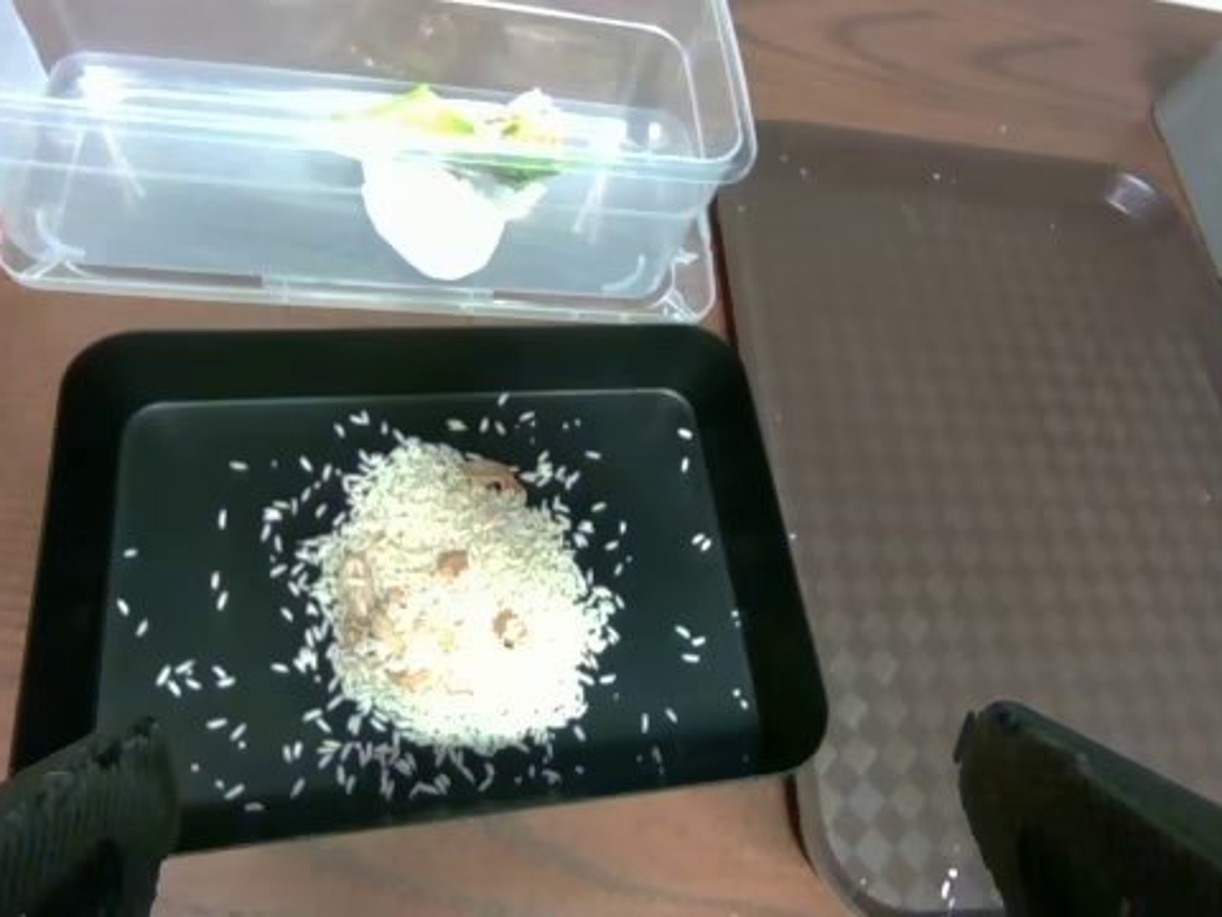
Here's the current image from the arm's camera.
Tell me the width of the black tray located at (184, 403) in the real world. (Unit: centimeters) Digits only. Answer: 18.9
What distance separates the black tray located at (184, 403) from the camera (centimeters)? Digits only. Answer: 34.5
